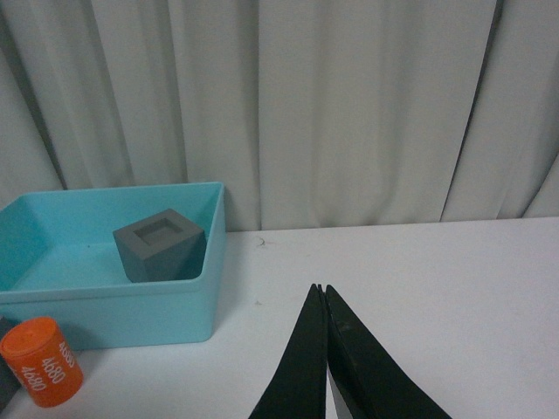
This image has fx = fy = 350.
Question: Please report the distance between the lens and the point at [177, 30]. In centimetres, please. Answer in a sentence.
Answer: The estimated depth of the point at [177, 30] from the camera is 42.7 cm.

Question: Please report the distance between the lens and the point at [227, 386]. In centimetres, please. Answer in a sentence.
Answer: The estimated depth of the point at [227, 386] from the camera is 36.4 cm.

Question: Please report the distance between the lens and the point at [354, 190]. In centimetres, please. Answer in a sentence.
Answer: The estimated depth of the point at [354, 190] from the camera is 58.3 cm.

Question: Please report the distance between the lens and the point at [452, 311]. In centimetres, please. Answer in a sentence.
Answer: The estimated depth of the point at [452, 311] from the camera is 44.8 cm.

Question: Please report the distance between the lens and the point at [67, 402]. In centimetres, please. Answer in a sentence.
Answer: The estimated depth of the point at [67, 402] from the camera is 35.1 cm.

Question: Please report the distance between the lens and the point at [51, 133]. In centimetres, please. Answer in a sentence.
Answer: The estimated depth of the point at [51, 133] from the camera is 52.0 cm.

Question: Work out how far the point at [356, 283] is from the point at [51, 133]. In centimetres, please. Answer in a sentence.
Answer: The actual distance between the point at [356, 283] and the point at [51, 133] is close to 50.6 cm.

